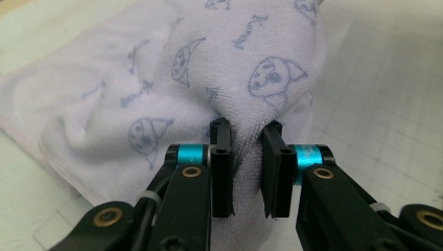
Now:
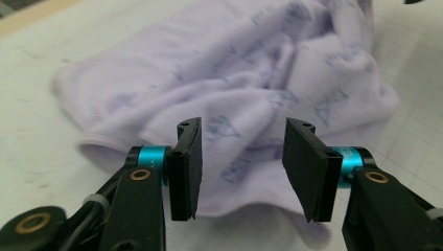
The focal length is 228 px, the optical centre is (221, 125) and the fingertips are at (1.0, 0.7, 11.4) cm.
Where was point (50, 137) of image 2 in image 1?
out of view
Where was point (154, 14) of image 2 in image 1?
[93, 17]
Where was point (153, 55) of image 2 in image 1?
[92, 59]
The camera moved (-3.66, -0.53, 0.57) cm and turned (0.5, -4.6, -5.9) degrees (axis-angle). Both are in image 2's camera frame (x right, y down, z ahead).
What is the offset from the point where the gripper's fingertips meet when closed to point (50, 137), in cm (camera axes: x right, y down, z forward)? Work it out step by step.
Same point in image 1: out of view, so can't triangulate
Depth by eye ~ 19.9 cm
Right of the camera ~ -15.1 cm
Down from the camera ~ 1.1 cm
Offset = (right, down, depth) - fingertips = (-15.1, 1.1, 19.9) - (1.0, 0.7, 11.4) = (-16.1, 0.4, 8.5) cm
Is that point where the fingertips would close? no
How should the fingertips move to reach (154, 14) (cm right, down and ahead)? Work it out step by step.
Same point in image 1: (93, 17)
Lens distortion: small
Corrected for the turn = (93, 17) rotated by (-0.5, 4.6, 5.9) degrees = (127, 12)
Disparity in x = 127 - 154 = -27 px
Pixels from centre = 127 - 221 = -94 px
Depth = (focal length * move right - pixels from centre * move ahead) / disparity = (228 * (-3.66) - (-94) * 0.57) / (-27) = (-834.48 - (-53.58)) / (-27) = -780.9 / (-27) = 28.9 cm
Right of the camera ~ -8.7 cm
Down from the camera ~ -14.3 cm
Offset = (right, down, depth) - fingertips = (-8.7, -14.3, 28.9) - (1.0, 0.7, 11.4) = (-9.7, -15.0, 17.5) cm
Is that point where the fingertips would close? no
